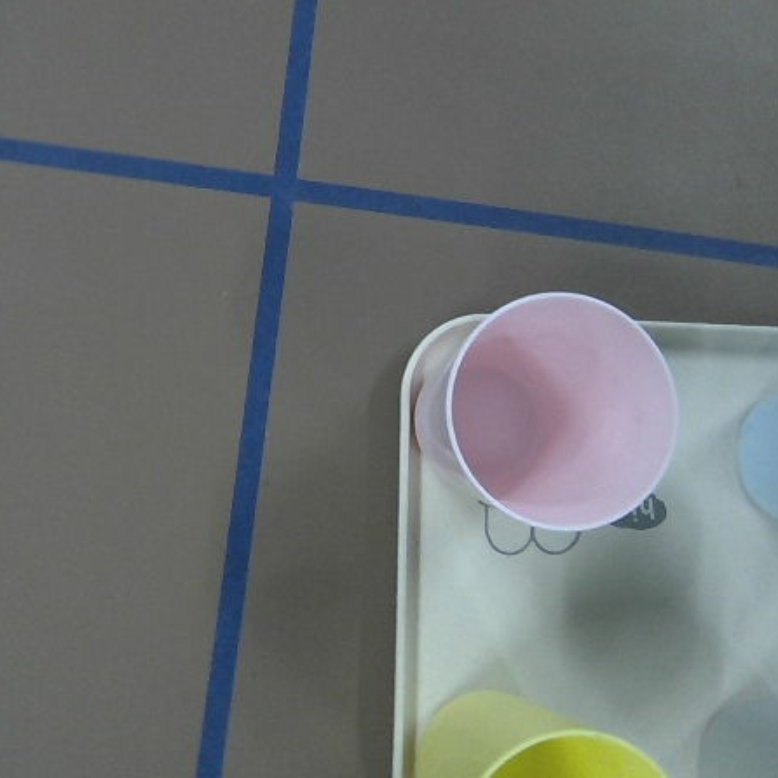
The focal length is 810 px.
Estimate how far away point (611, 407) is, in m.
0.290
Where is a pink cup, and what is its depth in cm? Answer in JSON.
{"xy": [552, 410], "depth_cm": 32.7}
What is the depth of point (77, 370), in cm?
32.9
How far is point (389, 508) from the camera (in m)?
0.334
